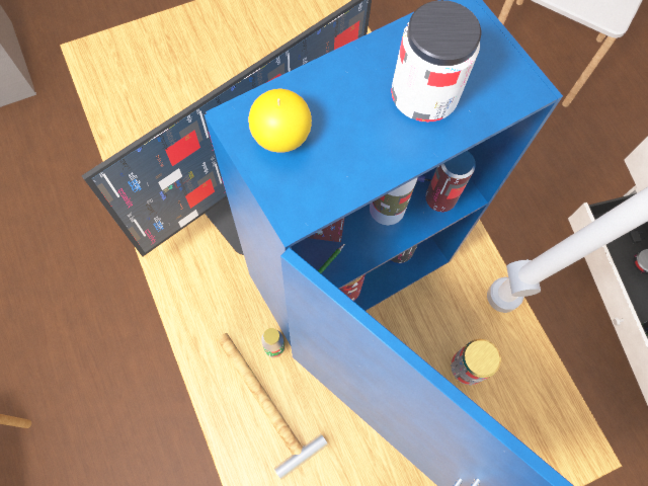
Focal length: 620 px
dist the can seen at (450, 181) to the bottle seen at (272, 342), in metres? Tell me briefly. Answer: That's roughly 0.46m.
In terms of depth, which comes first from the camera: the can seen at (450, 181) or the bottle seen at (272, 342)? Tell me briefly. Answer: Pretty sure it's the can.
How much depth separates pixel (532, 116) from the hammer seen at (272, 413), in metres? Tell me briefly. Answer: 0.38m.
Find the depth of pixel (537, 239). [metres] Tell me briefly. Answer: Around 2.36m.
For pixel (447, 259) and pixel (568, 181), which is farther from the camera? Tell me briefly. Answer: I'd go with pixel (568, 181).
Camera distance of pixel (148, 325), in metres? Tell me briefly. Answer: I'd say 2.20m.
Give me the range from the camera to pixel (338, 399). [metres] Tell me briefly. Answer: About 1.25m.
Does the gap between the lens and pixel (157, 357) exceed 0.9m? Answer: Yes.
